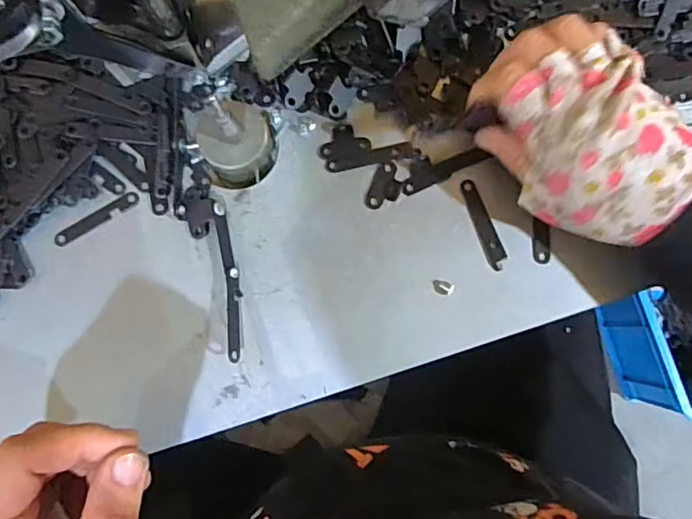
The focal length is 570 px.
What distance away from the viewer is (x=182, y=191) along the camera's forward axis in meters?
0.32

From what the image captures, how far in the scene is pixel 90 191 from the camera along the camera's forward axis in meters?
0.32

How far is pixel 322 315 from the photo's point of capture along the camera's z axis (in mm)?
317

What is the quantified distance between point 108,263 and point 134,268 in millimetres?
15

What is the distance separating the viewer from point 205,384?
1.030 ft

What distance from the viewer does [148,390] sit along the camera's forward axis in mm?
315

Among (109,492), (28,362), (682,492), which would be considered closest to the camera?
(109,492)

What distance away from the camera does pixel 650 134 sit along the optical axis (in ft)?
0.86

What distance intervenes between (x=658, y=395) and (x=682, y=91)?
895mm

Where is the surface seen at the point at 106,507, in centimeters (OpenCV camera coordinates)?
(-9.1, 9.4, 21.5)

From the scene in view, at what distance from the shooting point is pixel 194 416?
31.1 centimetres

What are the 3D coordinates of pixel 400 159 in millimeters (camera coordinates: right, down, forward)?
(31, -58, 327)

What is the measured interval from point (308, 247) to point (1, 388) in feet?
0.60

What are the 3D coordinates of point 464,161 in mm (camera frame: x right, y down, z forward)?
(68, -56, 326)

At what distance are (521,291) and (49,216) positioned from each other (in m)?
0.27

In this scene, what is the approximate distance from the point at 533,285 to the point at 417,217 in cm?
7.5

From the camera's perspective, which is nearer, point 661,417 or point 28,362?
point 28,362

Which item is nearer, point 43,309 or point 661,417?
point 43,309

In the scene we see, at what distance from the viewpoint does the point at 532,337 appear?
0.50 m

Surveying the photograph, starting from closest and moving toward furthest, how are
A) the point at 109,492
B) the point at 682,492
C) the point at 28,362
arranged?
the point at 109,492 < the point at 28,362 < the point at 682,492

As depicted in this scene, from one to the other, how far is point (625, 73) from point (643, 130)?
0.095ft

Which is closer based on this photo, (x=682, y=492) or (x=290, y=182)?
(x=290, y=182)

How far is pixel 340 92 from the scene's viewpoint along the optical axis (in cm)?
32.6
